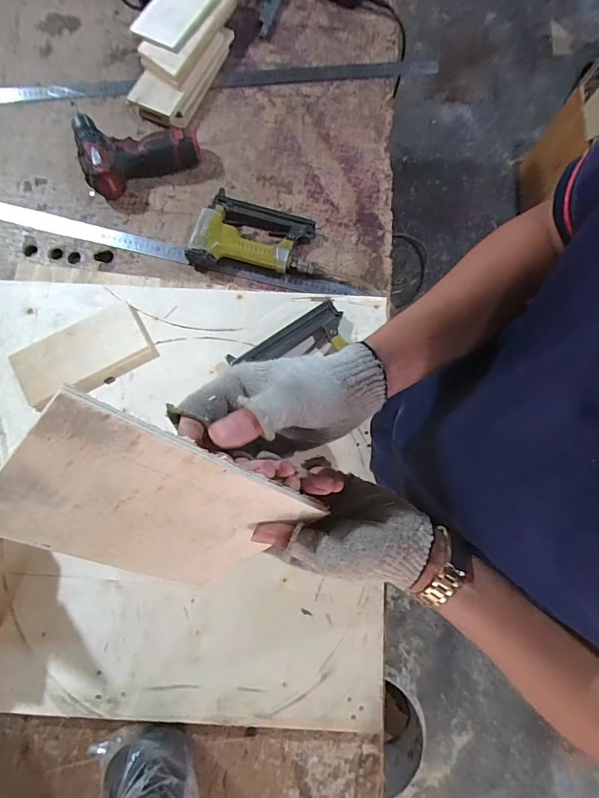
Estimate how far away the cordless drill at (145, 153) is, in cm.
72.5
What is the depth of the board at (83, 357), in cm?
63.4
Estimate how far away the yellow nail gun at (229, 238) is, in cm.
69.2
